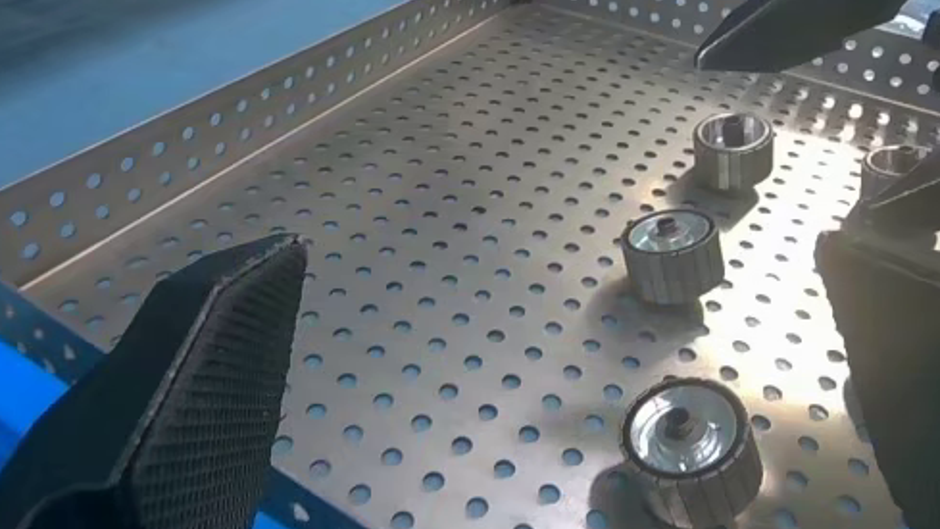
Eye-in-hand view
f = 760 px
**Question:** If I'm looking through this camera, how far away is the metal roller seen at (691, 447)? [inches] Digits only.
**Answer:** 7.7

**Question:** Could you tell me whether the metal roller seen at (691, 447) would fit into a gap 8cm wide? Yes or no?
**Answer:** yes

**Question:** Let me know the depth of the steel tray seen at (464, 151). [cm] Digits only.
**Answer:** 36.3

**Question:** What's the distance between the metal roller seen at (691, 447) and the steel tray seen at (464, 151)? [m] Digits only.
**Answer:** 0.198

